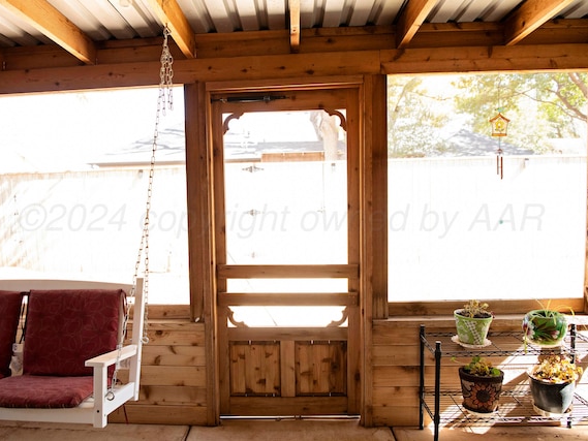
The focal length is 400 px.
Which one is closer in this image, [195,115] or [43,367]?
[43,367]

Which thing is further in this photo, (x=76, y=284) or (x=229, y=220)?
(x=229, y=220)

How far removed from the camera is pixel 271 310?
8.92 feet

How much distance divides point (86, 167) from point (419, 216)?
2527mm

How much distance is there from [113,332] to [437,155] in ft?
7.82

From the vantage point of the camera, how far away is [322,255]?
2.70m

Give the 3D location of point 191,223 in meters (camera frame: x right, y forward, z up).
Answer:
(-0.67, 2.61, -0.02)

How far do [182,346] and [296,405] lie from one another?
0.86 meters

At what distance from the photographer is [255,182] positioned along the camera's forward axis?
8.90 ft

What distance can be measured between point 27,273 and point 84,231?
53 cm

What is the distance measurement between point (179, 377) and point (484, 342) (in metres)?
1.89

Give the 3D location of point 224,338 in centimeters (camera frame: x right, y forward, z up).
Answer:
(-47, 270, -80)

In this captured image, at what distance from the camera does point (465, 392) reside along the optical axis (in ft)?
7.70

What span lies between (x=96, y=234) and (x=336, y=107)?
6.48 ft

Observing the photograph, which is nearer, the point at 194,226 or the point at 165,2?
the point at 165,2

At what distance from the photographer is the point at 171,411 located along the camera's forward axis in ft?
8.62

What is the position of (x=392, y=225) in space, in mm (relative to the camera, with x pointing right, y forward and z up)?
(663, 2750, -35)

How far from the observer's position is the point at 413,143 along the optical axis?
119 inches

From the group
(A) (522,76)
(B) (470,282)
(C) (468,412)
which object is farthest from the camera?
(A) (522,76)

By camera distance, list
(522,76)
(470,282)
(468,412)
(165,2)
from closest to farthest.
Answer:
(165,2) < (468,412) < (470,282) < (522,76)

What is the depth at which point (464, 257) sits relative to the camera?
2.82 metres

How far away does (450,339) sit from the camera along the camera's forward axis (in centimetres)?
257

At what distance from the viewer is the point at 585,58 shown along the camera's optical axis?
2518 mm
